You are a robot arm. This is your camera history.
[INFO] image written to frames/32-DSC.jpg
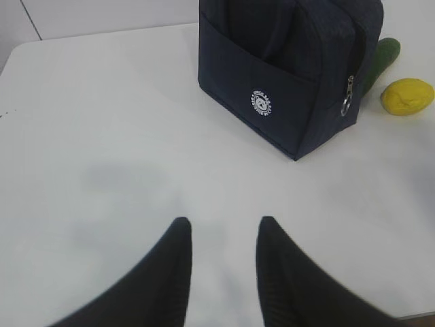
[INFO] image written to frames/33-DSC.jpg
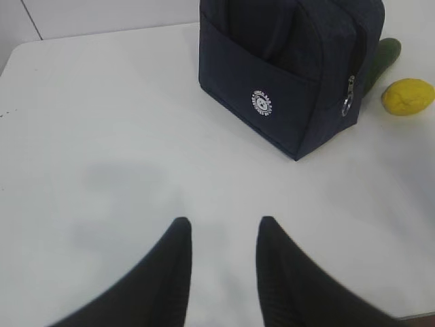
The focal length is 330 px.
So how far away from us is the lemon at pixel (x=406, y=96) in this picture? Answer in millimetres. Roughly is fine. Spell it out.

Four hundred fifty-eight millimetres

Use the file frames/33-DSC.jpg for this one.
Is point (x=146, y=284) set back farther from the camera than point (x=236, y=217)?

No

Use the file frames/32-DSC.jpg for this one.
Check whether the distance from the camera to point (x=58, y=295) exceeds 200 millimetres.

Yes

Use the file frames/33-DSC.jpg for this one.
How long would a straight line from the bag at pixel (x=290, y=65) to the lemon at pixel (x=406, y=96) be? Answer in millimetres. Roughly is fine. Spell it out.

Two hundred two millimetres

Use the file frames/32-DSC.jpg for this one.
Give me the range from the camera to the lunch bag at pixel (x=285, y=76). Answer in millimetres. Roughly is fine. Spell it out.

Three hundred sixty-five millimetres

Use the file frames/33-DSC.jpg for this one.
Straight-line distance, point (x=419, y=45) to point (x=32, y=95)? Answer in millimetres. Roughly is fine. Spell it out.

Six hundred sixty-three millimetres

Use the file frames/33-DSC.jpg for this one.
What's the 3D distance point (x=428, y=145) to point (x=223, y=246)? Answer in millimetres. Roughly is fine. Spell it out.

Three hundred five millimetres

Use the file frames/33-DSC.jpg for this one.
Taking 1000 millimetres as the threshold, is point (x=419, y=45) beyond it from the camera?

No

